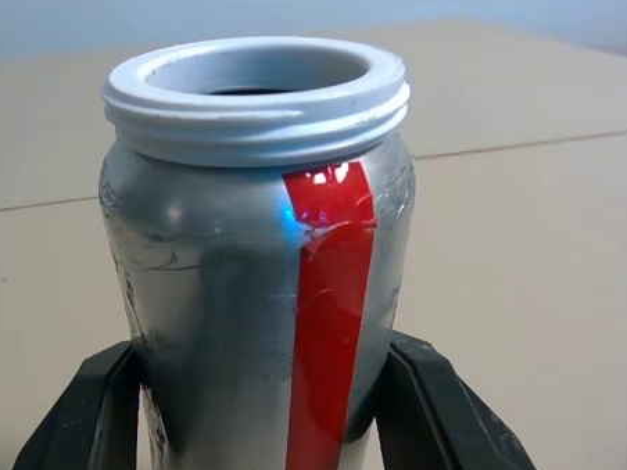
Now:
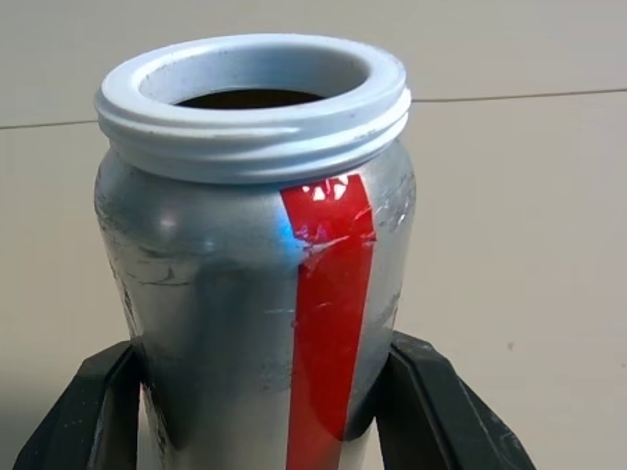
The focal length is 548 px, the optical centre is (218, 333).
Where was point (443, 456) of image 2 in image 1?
on the gripper
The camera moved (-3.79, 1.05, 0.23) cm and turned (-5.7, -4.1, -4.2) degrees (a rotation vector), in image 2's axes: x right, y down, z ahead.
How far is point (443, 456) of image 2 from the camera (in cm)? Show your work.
In image 1: it moves with the camera, so can't triangulate
Depth ≈ 8.0 cm
